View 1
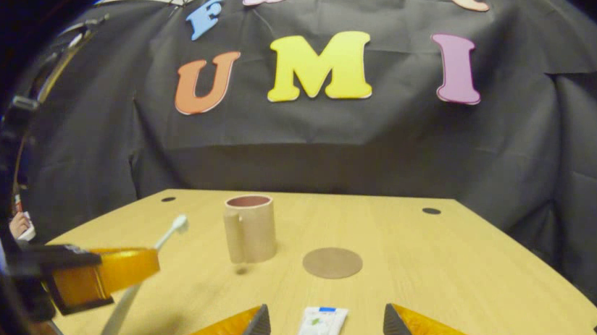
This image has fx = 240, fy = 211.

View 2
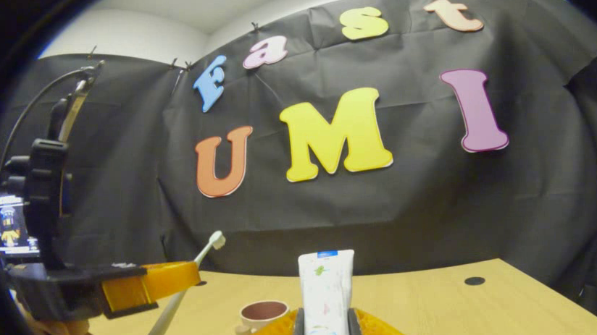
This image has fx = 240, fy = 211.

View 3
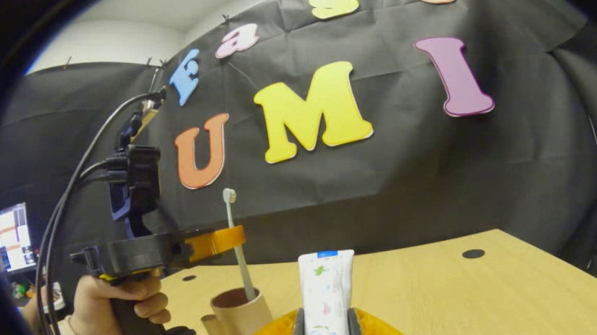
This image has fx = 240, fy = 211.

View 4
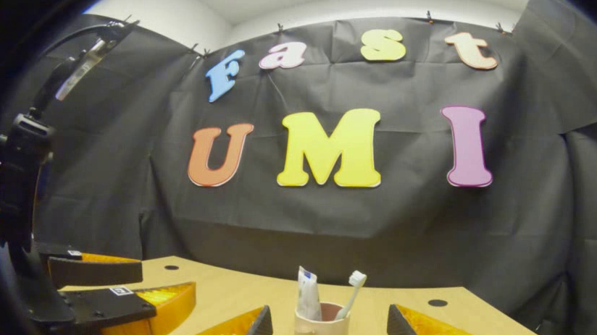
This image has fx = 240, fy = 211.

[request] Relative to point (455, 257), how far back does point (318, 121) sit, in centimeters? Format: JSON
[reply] {"answer_cm": 31.3}
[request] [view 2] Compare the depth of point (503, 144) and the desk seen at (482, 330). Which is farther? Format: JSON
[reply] {"answer": "point (503, 144)"}
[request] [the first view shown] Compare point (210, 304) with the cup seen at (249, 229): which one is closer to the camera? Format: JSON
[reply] {"answer": "point (210, 304)"}
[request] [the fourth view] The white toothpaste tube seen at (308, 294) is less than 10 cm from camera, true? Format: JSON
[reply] {"answer": false}
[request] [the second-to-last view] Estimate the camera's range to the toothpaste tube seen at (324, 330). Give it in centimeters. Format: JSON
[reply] {"answer_cm": 9.2}
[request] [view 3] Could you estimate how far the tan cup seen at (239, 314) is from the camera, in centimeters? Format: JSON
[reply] {"answer_cm": 21.9}
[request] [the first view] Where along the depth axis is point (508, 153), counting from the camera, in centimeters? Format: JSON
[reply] {"answer_cm": 53.0}
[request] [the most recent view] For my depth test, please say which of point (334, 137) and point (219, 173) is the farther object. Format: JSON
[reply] {"answer": "point (219, 173)"}
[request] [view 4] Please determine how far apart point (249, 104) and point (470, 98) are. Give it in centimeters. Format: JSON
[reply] {"answer_cm": 90.1}
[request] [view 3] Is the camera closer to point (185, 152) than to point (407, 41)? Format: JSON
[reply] {"answer": false}
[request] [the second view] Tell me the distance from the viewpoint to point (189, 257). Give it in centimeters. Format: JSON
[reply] {"answer_cm": 96.0}
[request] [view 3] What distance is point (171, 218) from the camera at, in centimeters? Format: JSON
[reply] {"answer_cm": 95.8}
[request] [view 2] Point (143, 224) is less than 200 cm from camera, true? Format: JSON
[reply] {"answer": true}
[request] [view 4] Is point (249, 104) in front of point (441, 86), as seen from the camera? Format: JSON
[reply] {"answer": false}
